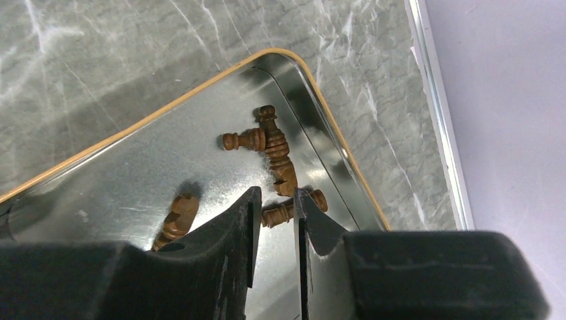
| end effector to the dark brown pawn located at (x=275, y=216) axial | 19 millimeters |
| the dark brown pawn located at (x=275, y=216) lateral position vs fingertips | left: 3 millimeters |
